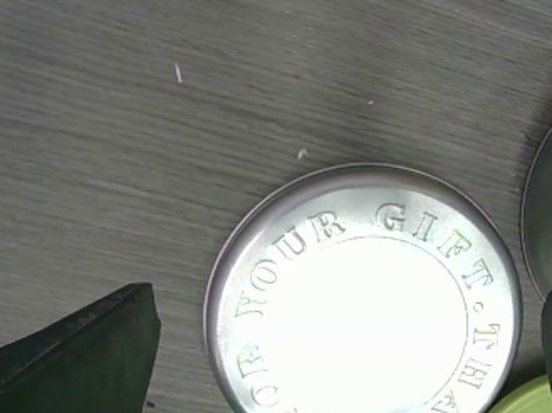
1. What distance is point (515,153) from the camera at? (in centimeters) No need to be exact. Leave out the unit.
26
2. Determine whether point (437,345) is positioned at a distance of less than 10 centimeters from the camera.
No.
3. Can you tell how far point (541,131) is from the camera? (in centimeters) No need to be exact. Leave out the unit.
26
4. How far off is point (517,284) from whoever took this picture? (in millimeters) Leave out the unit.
266
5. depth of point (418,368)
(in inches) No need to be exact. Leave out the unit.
11
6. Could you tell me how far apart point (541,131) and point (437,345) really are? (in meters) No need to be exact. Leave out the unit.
0.10
